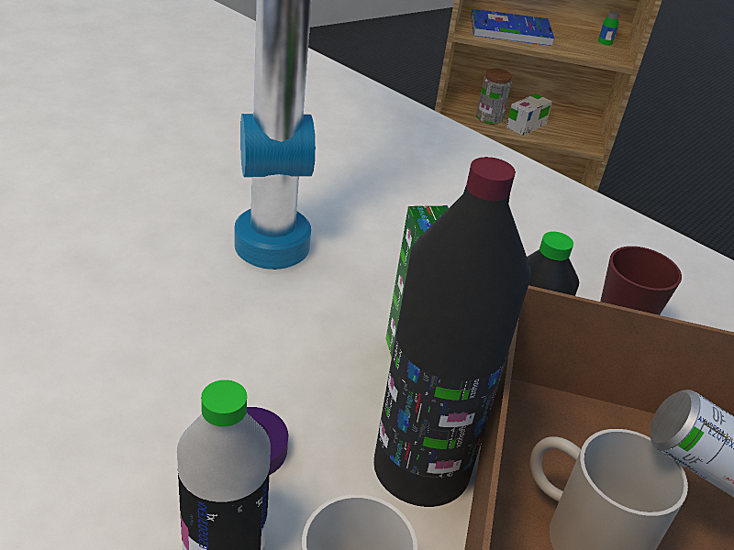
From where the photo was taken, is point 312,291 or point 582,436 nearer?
point 582,436

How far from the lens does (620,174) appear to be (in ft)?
9.37

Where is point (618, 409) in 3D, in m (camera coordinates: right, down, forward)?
(0.251, 0.134, 0.804)

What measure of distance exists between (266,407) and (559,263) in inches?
12.28

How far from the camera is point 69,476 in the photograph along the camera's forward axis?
2.218 feet

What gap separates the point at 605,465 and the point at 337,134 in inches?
26.66

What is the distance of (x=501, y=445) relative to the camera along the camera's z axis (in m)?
0.60

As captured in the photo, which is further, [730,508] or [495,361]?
[730,508]

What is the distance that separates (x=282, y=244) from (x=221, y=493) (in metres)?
0.40

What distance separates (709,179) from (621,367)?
93.67 inches

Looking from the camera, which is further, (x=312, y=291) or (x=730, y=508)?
(x=312, y=291)

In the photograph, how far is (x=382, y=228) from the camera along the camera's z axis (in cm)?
101.1

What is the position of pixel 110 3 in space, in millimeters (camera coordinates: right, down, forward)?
(-473, -502, 1485)

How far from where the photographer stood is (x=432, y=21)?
3824 mm

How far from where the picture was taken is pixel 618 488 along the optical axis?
2.257 ft

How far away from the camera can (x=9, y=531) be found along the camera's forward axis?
2.069 ft

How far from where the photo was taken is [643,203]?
2.72 meters

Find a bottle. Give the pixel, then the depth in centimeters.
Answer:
(224, 474), 53.9 centimeters
